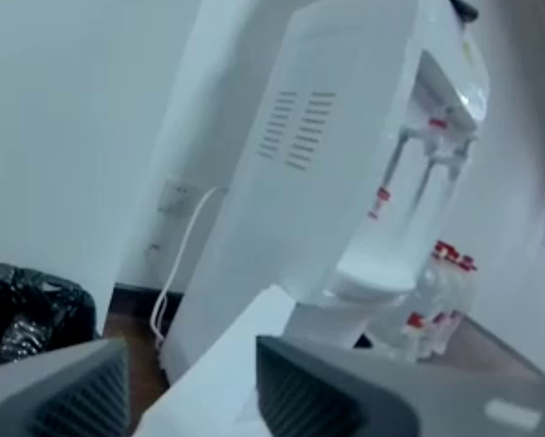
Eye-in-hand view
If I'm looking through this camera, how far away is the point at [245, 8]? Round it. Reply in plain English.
The distance from the camera to the point at [245, 8] is 0.55 m.
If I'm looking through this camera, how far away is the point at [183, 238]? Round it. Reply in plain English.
The distance from the camera to the point at [183, 238] is 0.67 m.
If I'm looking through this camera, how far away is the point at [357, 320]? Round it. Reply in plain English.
The distance from the camera to the point at [357, 320] is 0.54 m.
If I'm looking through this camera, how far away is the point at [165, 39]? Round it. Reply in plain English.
The distance from the camera to the point at [165, 39] is 0.30 m.
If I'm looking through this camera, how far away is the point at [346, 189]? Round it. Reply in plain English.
The distance from the camera to the point at [346, 189] is 0.33 m.
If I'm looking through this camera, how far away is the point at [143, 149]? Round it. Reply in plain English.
The distance from the camera to the point at [143, 149] is 0.33 m.
